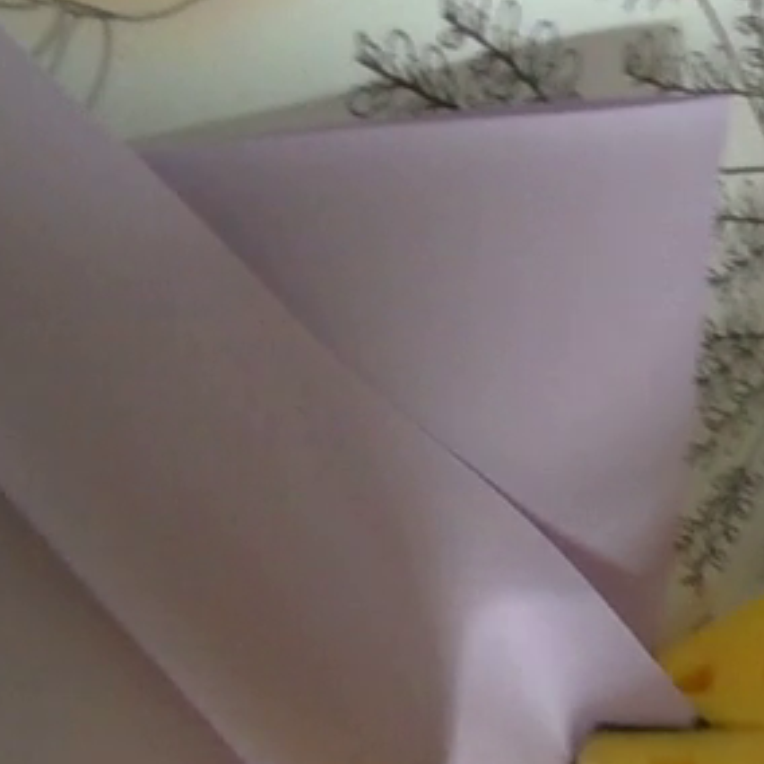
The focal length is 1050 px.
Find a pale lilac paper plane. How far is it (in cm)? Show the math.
Position in the image: (345, 598)
Edge pixels: (141, 643), (423, 386)
Size in the image = √((423 − 141)² + (643 − 386)²) = 382 px
True size ≈ 3.3 cm
Depth = focal length × true size ÷ size in the image = 1050 × 3.3 ÷ 382 = 9.1 cm
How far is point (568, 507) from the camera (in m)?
0.116
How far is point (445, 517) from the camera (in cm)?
10.1
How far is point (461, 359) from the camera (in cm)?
9.8
